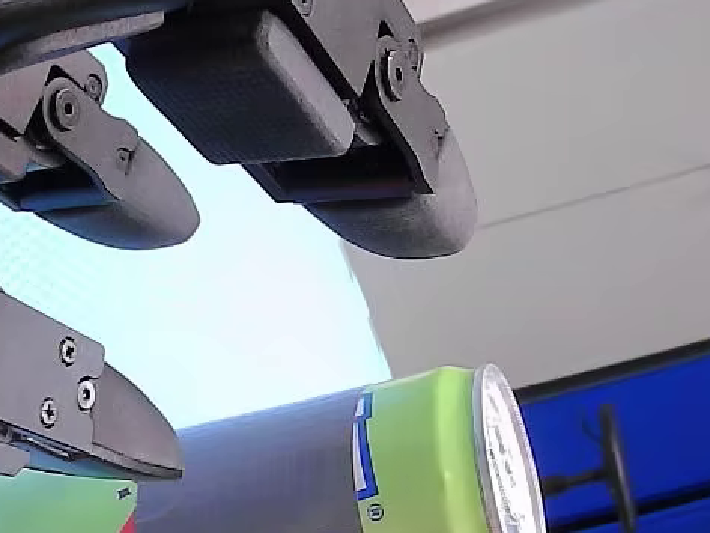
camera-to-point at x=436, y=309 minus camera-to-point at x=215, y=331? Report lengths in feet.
7.1 ft
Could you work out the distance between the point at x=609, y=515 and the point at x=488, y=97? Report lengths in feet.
4.0 ft
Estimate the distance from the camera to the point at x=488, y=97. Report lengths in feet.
7.9 ft
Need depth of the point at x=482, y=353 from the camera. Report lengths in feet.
8.6 ft
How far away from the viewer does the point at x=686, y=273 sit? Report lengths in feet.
8.0 ft
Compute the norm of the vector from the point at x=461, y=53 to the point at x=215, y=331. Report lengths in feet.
6.7 ft
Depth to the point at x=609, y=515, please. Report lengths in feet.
9.0 ft
